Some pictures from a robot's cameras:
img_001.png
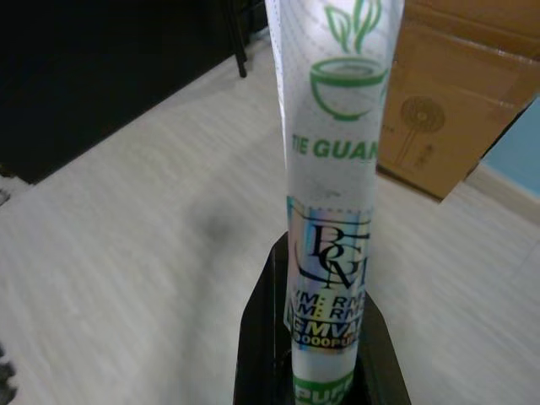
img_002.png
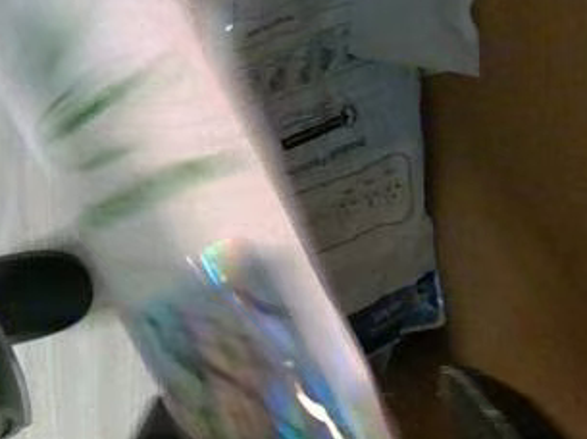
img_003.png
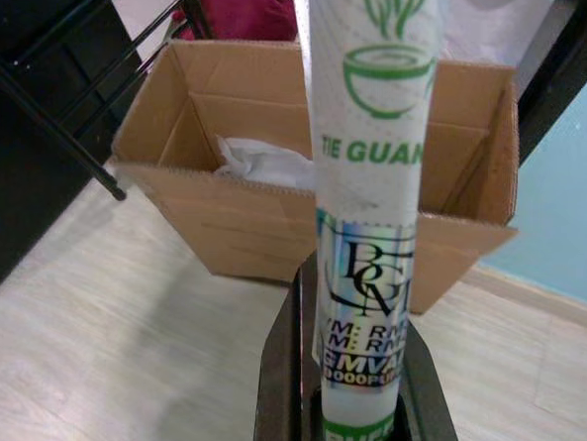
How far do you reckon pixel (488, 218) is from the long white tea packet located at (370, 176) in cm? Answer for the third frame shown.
43.1
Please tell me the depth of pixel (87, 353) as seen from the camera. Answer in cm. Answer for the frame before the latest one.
71.0
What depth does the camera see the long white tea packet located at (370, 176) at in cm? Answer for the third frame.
4.9
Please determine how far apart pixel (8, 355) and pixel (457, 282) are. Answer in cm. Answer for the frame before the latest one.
32.8
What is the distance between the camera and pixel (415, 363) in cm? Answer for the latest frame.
7.2
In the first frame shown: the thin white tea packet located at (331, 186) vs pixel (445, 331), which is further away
pixel (445, 331)
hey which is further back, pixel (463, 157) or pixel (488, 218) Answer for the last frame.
pixel (463, 157)
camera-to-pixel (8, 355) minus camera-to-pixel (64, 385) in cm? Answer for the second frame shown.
-41.4
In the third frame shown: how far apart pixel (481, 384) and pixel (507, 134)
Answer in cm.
42.9
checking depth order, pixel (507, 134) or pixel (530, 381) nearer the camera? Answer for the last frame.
pixel (507, 134)
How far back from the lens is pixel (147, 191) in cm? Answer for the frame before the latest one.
7.2
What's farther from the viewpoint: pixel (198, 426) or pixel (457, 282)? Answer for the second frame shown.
pixel (457, 282)
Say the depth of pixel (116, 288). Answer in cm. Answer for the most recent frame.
76.6
